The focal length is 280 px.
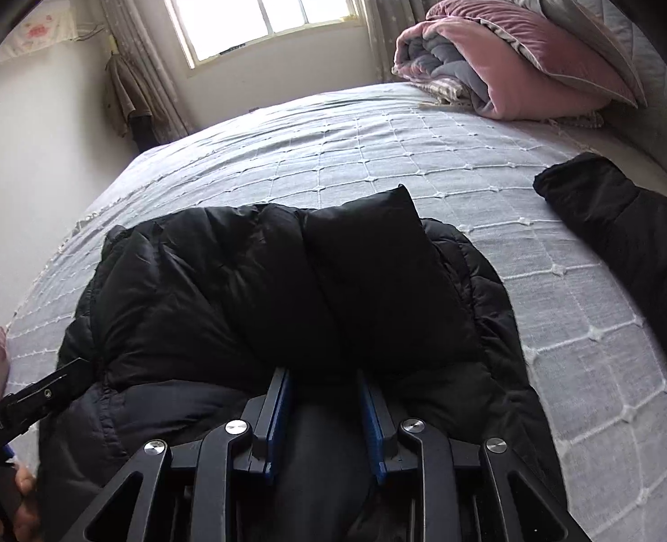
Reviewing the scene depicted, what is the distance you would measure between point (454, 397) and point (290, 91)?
2.321 m

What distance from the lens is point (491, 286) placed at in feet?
0.457

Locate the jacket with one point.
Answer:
[216, 280]

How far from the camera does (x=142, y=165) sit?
2.921 feet

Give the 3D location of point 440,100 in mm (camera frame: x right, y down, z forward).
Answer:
(300, -491, 649)

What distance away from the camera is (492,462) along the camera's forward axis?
0.176ft

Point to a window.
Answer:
[260, 18]

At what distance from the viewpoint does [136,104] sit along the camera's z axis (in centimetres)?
142.5

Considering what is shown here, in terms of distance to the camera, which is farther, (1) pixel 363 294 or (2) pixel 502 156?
(2) pixel 502 156

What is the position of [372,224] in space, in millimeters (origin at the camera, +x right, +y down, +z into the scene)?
(17, -21, 120)

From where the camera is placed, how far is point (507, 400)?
102mm

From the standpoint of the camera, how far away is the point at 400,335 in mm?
120

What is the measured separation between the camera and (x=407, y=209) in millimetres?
122

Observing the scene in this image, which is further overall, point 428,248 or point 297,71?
point 297,71

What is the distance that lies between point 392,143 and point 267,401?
47.1 cm

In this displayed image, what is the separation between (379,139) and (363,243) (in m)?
0.432

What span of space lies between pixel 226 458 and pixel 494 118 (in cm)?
71.6

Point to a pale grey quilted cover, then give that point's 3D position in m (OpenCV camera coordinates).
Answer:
[414,144], at (0.138, -0.221, 0.437)

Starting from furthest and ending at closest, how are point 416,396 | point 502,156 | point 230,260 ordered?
point 502,156 → point 230,260 → point 416,396

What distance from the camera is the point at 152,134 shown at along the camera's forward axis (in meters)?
1.705
